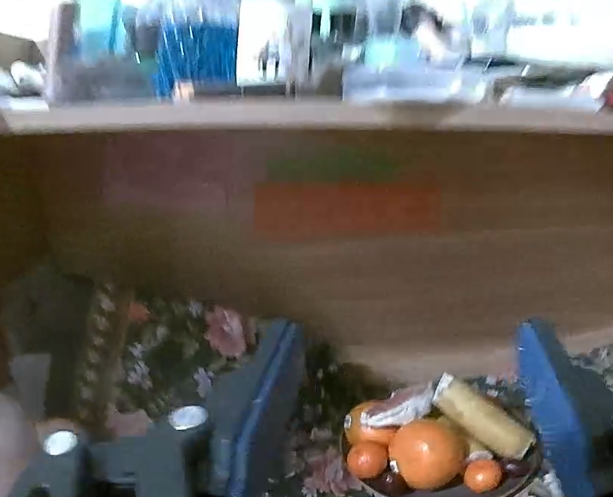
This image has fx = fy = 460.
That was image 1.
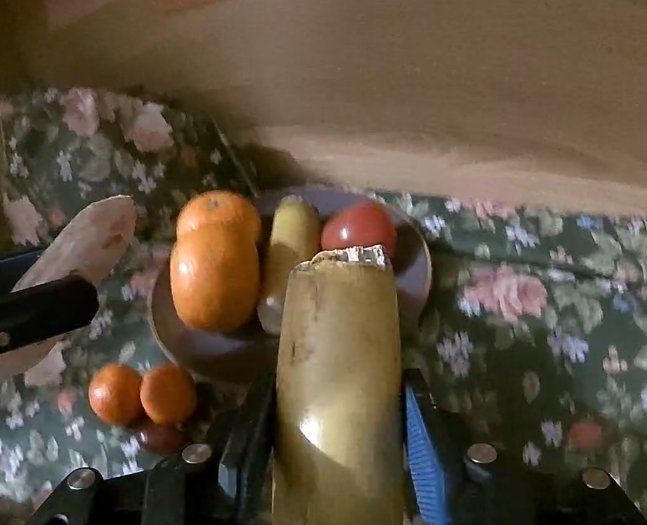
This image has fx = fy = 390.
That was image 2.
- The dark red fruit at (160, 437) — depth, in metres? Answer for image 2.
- Approx. 0.180 m
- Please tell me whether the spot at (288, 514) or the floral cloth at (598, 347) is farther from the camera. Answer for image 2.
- The floral cloth at (598, 347)
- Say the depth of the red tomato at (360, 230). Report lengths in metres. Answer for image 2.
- Approx. 0.240 m
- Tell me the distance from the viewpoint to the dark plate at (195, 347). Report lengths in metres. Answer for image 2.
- Approx. 0.226 m
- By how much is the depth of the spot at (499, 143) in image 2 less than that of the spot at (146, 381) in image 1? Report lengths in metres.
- 0.097 m
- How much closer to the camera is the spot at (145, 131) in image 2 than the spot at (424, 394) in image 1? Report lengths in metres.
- 0.111 m
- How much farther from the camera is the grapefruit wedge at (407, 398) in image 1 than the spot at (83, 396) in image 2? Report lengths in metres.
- 0.198 m
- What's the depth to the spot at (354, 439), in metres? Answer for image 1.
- Approx. 0.414 m
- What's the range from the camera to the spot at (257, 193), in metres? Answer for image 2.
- Approx. 0.341 m
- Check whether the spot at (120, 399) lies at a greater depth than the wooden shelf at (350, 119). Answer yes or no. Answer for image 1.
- Yes
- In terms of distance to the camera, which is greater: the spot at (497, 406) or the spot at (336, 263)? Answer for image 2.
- The spot at (497, 406)
